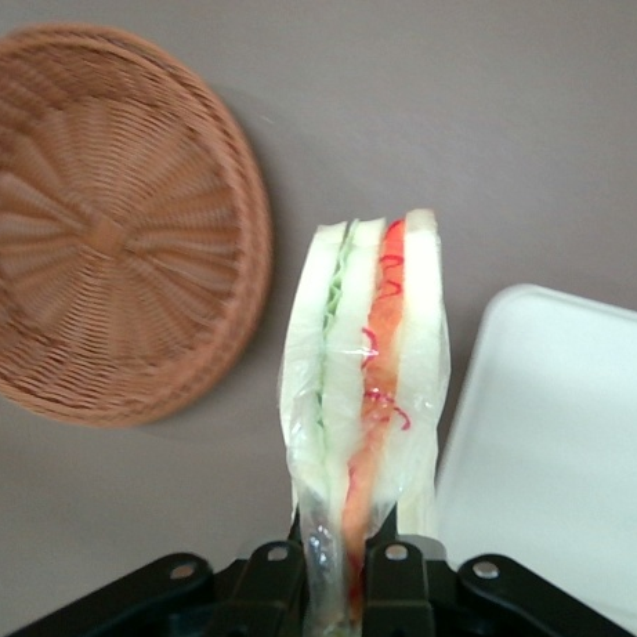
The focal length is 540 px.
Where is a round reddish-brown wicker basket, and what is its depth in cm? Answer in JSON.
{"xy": [111, 238], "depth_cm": 43.4}
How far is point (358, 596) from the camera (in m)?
0.123
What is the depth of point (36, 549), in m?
0.504
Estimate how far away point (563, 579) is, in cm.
45.8
